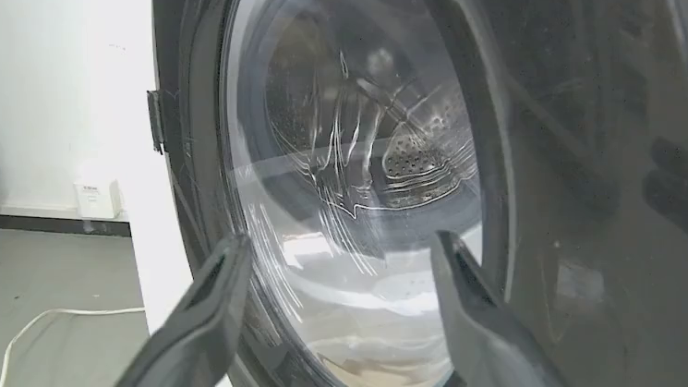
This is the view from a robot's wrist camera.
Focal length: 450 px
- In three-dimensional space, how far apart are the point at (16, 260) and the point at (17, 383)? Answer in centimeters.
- The vector from the point at (16, 260) to the point at (17, 383) has a length of 46.2 centimetres.
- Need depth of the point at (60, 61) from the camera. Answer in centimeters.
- The depth at the point at (60, 61) is 102.8 centimetres.
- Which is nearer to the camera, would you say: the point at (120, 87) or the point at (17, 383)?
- Comparing the point at (120, 87) with the point at (17, 383), the nearer to the camera is the point at (120, 87).
